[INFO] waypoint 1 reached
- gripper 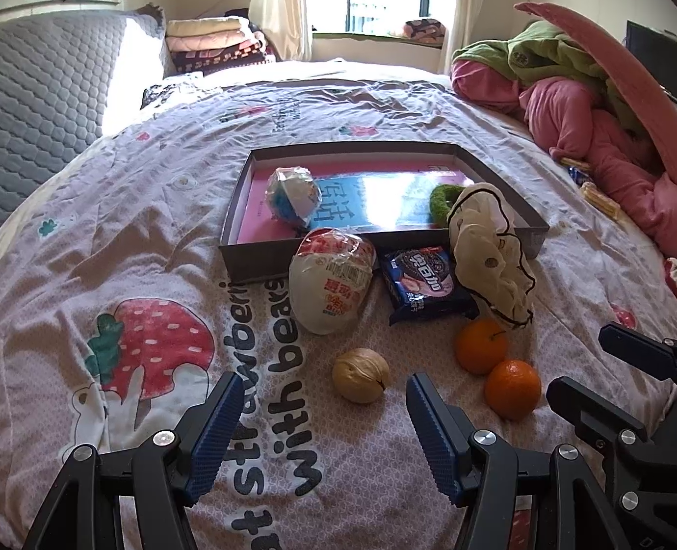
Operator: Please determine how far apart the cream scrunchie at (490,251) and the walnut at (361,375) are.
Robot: I get 11.4 cm.
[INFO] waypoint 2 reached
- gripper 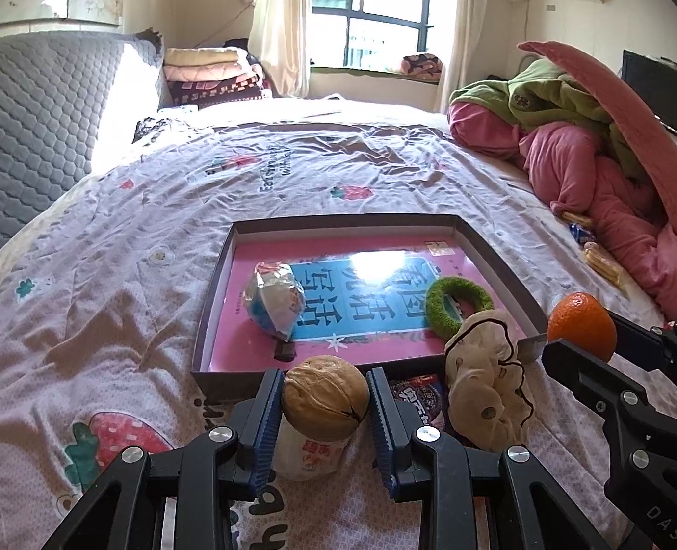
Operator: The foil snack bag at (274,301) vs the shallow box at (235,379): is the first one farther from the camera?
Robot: yes
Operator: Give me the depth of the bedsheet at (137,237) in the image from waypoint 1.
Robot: Estimated at 27.5 cm.
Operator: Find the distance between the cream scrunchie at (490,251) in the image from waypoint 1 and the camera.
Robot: Its depth is about 18.1 cm.
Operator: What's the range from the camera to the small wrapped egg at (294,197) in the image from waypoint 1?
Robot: Roughly 25.6 cm.
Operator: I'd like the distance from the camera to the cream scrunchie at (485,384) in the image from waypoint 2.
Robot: Looks like 15.3 cm.
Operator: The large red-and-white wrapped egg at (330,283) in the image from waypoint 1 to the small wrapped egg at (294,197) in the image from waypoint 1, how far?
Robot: Straight line: 11.0 cm.
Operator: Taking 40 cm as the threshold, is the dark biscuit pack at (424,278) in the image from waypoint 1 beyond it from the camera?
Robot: no
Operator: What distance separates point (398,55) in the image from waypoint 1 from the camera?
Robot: Around 234.3 cm.
